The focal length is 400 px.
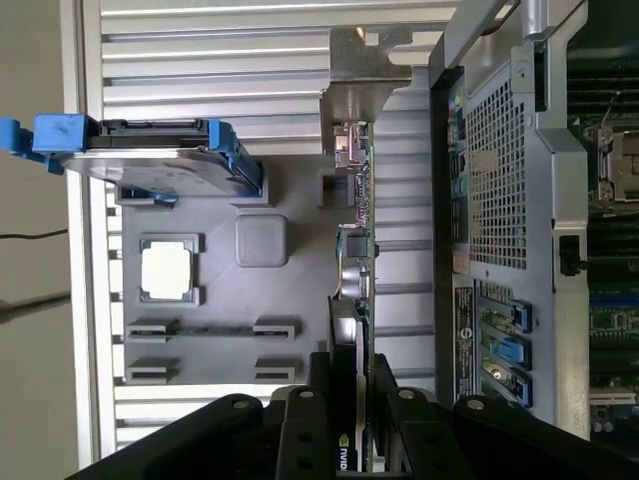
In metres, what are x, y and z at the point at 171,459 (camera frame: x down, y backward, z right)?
(0.047, -0.085, -0.032)

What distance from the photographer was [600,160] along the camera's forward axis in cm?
33.2

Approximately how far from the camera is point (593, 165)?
333 mm

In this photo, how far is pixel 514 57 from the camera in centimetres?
20.2

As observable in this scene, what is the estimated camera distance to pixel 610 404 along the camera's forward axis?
333 mm

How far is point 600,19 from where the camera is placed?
277 mm

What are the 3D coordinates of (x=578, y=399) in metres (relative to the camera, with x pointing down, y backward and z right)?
(0.075, -0.190, 0.126)

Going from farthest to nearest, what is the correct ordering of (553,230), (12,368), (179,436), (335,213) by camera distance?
(12,368)
(335,213)
(553,230)
(179,436)

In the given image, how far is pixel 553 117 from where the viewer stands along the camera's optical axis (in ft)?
0.661

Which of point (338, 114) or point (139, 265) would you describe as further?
point (139, 265)

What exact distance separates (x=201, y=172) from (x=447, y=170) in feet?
0.670

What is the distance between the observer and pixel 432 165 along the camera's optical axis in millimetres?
339

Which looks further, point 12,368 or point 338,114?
point 12,368

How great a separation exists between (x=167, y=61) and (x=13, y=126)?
0.197m

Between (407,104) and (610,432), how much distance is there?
334 millimetres

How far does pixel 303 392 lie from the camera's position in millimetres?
117

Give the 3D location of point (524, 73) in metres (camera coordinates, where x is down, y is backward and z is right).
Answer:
(-0.088, -0.201, 0.105)

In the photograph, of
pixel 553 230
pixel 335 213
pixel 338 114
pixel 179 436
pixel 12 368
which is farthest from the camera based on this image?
pixel 12 368

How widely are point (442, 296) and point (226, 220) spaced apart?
0.202m

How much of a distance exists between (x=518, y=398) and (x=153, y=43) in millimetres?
406

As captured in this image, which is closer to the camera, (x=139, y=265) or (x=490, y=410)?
(x=490, y=410)

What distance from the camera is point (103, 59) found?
36.4 centimetres

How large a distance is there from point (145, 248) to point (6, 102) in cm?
127.6
